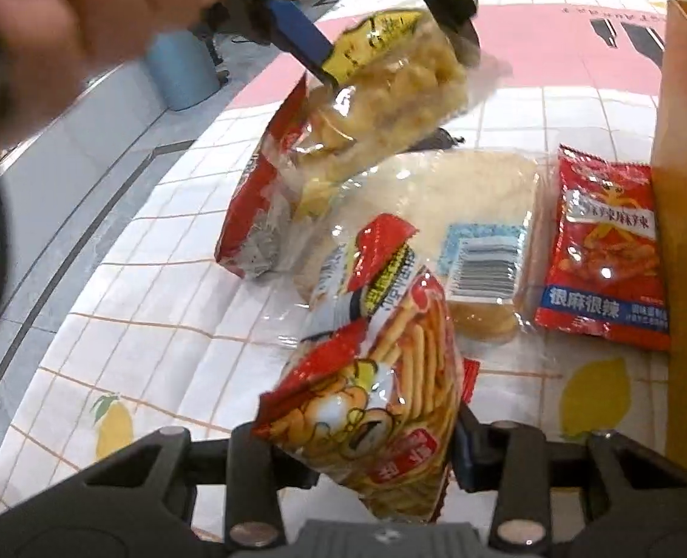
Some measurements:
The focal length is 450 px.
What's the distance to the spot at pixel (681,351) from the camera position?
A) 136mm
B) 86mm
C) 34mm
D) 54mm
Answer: A
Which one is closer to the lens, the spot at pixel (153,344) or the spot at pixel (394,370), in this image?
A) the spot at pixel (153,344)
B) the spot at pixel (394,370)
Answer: B
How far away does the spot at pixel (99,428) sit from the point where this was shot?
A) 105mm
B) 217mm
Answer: B
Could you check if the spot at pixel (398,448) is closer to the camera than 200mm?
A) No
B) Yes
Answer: B
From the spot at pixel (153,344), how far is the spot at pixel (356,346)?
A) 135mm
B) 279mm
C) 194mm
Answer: C
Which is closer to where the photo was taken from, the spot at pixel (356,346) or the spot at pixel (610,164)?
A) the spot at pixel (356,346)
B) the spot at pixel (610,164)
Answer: A
